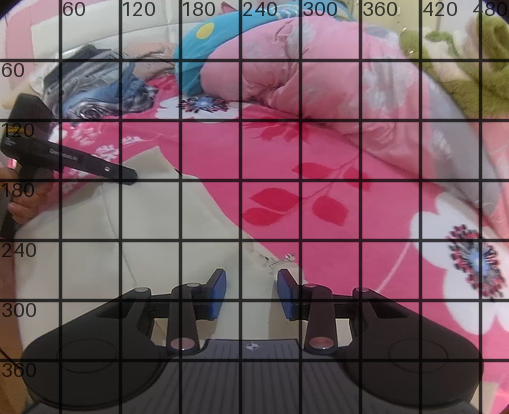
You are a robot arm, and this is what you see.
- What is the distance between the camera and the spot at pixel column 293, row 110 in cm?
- 42.8 centimeters
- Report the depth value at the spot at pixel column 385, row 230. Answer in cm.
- 25.7 centimeters
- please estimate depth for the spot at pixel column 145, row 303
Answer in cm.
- 7.4 centimeters
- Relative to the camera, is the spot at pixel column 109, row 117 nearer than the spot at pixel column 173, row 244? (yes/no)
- no
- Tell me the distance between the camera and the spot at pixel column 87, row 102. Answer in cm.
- 43.3 centimeters
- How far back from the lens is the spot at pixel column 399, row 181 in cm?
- 31.9 centimeters
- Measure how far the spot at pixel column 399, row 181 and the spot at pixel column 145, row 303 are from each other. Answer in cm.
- 37.3 centimeters
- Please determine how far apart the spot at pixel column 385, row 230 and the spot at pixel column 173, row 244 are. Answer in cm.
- 23.7 centimeters
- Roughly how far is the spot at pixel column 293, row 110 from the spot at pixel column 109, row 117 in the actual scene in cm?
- 43.0 centimeters
